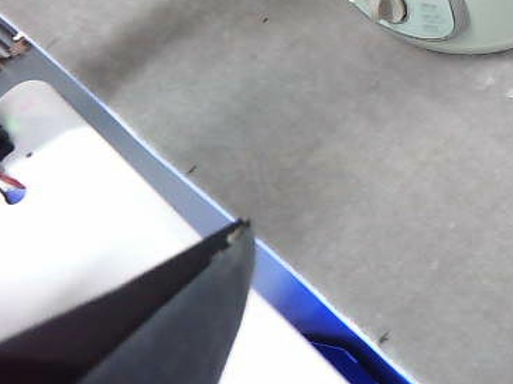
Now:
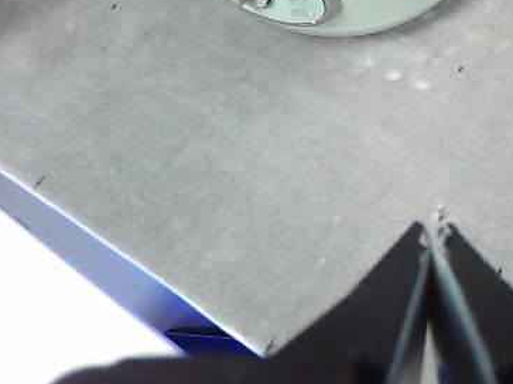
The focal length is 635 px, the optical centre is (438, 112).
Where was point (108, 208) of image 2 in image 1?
[248, 197]
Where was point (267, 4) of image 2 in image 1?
[402, 20]
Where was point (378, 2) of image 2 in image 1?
[504, 21]
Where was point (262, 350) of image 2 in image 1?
[375, 342]
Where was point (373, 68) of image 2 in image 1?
[494, 85]
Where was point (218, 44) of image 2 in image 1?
[353, 56]
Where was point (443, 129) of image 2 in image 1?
out of view
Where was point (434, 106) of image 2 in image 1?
out of view
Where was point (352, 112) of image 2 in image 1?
[471, 125]
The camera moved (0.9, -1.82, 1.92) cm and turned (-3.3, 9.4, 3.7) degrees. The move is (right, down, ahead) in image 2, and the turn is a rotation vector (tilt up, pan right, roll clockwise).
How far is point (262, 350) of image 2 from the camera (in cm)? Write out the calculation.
In image 1: (375, 342)
Lens distortion: small
With the camera's turn undone = (375, 342) rotated by (3.3, -9.4, -3.7) degrees = (284, 314)
Parallax in y = 314 - 350 = -36 px
Pixels from centre = 314 - 112 = 202 px
Depth = (focal length * move down - pixels from centre * move ahead) / parallax = (635 * (-1.82) - 202 * 1.92) / (-36) = (-1155.7 - 387.84) / (-36) = -1543.54 / (-36) = 42.9 cm
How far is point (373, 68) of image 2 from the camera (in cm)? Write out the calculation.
In image 1: (494, 85)
Lens distortion: small
With the camera's turn undone = (494, 85) rotated by (3.3, -9.4, -3.7) degrees = (387, 48)
Parallax in y = 48 - 68 = -20 px
Pixels from centre = 48 - 112 = -64 px
Depth = (focal length * move down - pixels from centre * move ahead) / parallax = (635 * (-1.82) - (-64) * 1.92) / (-20) = (-1155.7 - (-122.88)) / (-20) = -1032.82 / (-20) = 51.6 cm
